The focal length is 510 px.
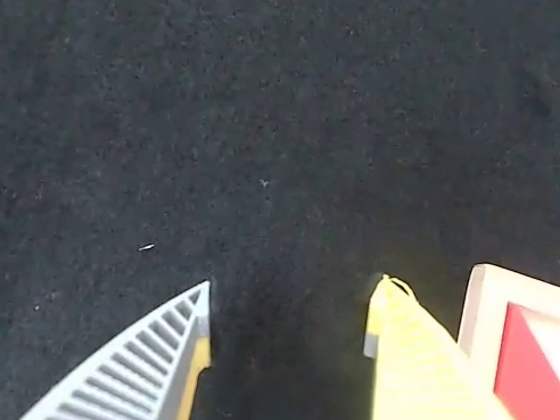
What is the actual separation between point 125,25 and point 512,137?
0.461 feet

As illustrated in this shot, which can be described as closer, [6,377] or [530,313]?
[6,377]

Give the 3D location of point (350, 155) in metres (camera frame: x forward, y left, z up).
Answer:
(0.175, -0.024, 0.018)

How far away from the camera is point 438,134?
18.5 cm

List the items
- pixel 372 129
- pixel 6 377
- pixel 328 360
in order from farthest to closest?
pixel 372 129 → pixel 328 360 → pixel 6 377

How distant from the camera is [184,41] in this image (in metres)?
0.173

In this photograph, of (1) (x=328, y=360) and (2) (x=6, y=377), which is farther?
(1) (x=328, y=360)

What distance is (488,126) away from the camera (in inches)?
7.50

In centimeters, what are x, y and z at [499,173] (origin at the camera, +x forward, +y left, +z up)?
(18.6, -7.7, 1.3)

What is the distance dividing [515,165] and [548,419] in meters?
0.085

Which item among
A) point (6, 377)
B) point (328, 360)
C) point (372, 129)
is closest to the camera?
point (6, 377)

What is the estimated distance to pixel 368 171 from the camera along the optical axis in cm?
17.5

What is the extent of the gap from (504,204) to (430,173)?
2.8 cm

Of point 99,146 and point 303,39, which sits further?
point 303,39

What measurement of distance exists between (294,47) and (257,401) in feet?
0.386

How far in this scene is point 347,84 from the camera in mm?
182

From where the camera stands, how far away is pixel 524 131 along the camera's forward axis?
0.634 ft

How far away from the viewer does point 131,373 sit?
95 mm

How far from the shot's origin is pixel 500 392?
163 millimetres

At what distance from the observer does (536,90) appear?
19.9 cm

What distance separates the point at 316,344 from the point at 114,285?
63mm

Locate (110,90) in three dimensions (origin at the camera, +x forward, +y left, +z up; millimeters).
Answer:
(163, 54, 38)
